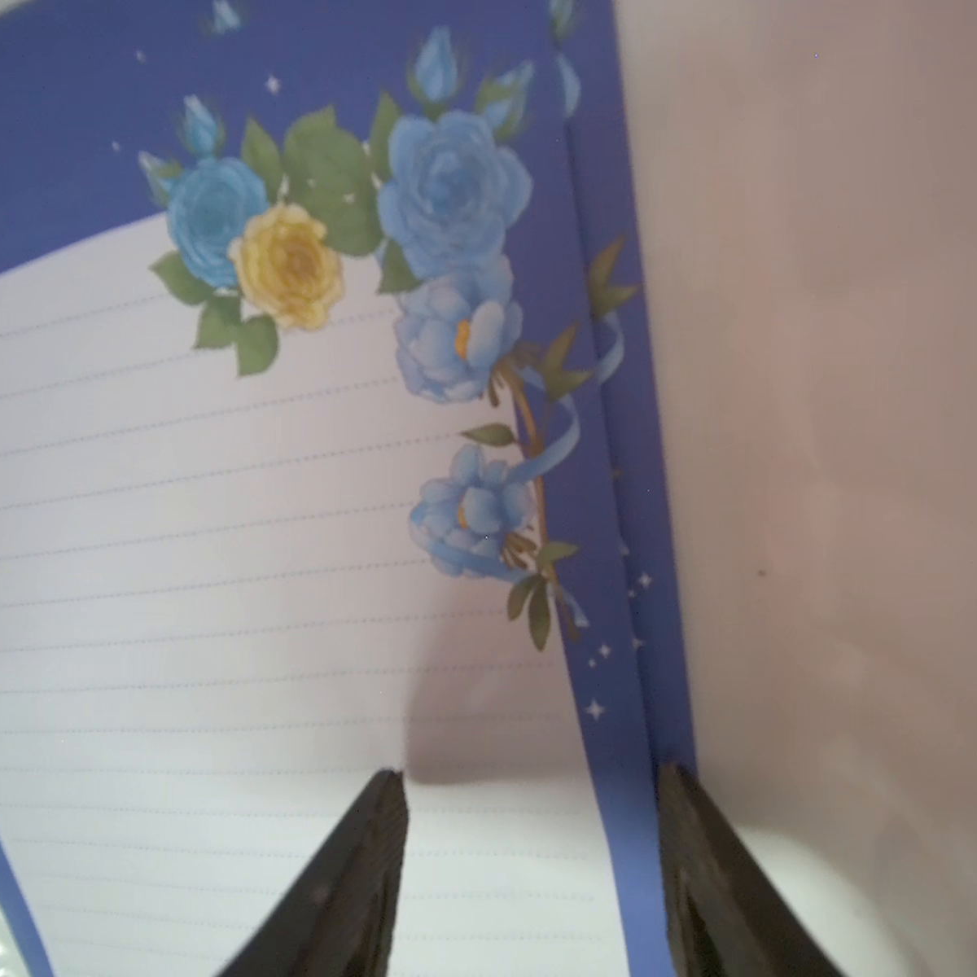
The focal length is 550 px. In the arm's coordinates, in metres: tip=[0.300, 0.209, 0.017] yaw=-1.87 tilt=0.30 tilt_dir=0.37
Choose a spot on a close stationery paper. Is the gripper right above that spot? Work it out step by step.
Close stationery paper: at (217, 425)
Where the gripper would land: (549, 761)
Offset right in the image ≈ -0.058 m
Offset up in the image ≈ 0.060 m
Image right, in the arm's axes = (cos(yaw), sin(yaw)) = (cos(-1.87), sin(-1.87)) = (-0.295, -0.956)
Image up, in the arm's axes = (-sin(yaw), cos(yaw)) = (0.956, -0.295)
Move = offset right × image right + offset up × image up = -0.058 × (-0.295, -0.956) + 0.060 × (0.956, -0.295) = (0.074, 0.038) m
Goal = tip + move = (0.300, 0.209) + (0.074, 0.038) = (0.374, 0.247) m
Length of the move = √(0.074² + 0.038²) = 0.083 m
Lined up (within 0.02 m)? 0.083 ≥ 0.02, so no
